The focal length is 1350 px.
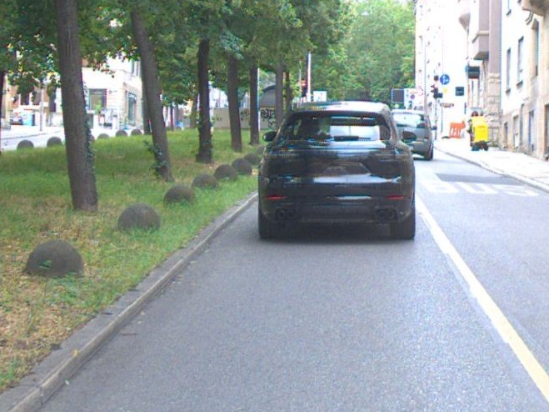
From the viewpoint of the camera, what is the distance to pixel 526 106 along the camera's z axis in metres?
49.4

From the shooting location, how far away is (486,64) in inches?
2524

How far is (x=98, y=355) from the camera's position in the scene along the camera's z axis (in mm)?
8723

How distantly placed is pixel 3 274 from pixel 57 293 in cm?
81

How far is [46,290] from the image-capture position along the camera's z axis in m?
11.0

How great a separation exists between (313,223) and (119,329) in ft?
22.6

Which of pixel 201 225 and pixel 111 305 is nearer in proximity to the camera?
pixel 111 305

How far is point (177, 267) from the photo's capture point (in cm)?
1333

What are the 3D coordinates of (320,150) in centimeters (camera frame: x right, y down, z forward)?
(54, -62, 1578)

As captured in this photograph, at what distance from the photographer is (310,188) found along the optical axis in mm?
15833

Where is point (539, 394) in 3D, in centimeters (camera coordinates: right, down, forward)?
(153, 104, 773)

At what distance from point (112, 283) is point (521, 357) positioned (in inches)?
161

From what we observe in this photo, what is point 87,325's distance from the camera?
9412 mm

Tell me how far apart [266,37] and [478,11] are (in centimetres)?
2779

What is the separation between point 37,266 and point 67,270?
30 centimetres

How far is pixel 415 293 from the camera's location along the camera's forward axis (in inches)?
474

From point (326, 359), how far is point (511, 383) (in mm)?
1382

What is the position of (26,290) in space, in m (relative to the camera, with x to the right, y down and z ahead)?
(-1.98, 0.65, 11.05)

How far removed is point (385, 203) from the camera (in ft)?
51.4
